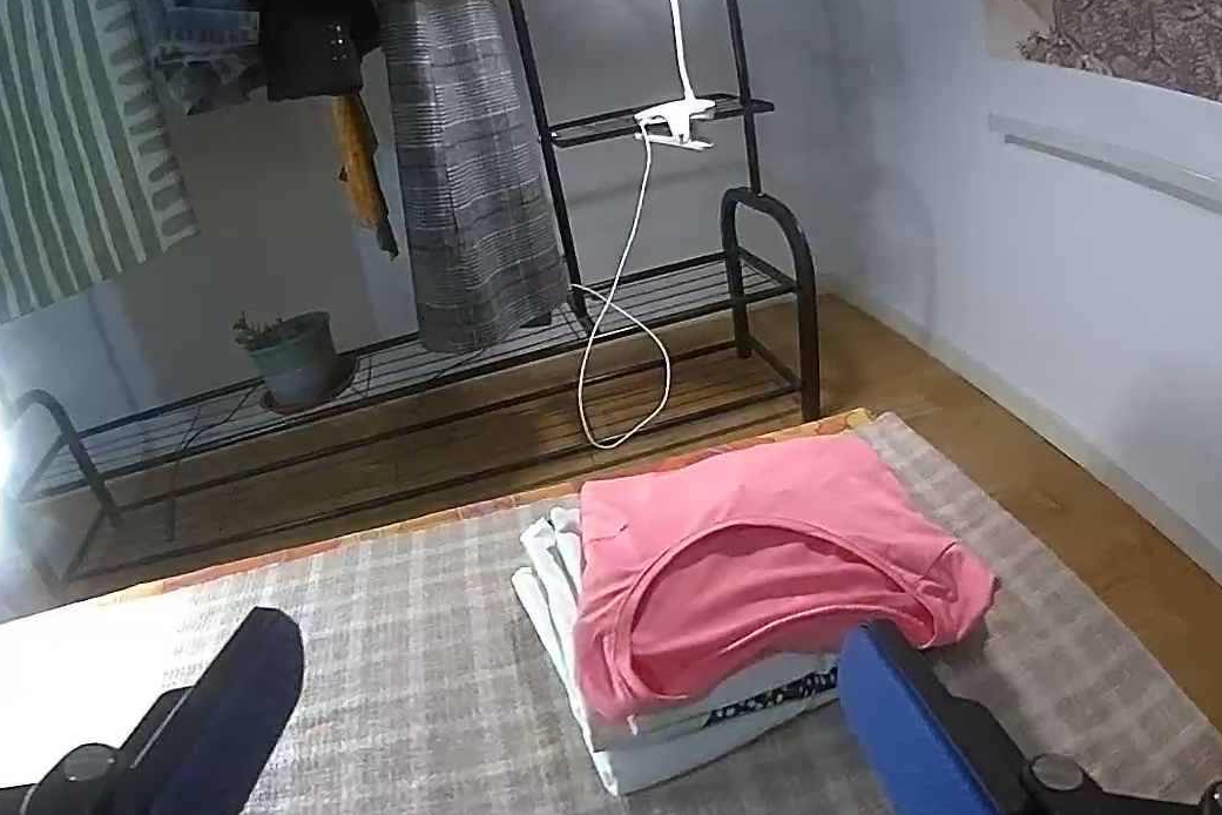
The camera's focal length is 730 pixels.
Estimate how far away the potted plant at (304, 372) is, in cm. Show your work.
Physical size: about 15.7 cm
Edge pixels: (283, 318), (317, 406)
Size in pixels = sqrt((317 - 283)^2 + (406 - 318)^2) = 94 px
Distance = focal length * physical size / size in pixels = 730 * 15.7 / 94 = 121.9 cm
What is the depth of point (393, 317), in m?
1.452
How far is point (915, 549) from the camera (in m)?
0.414
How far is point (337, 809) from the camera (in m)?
0.407
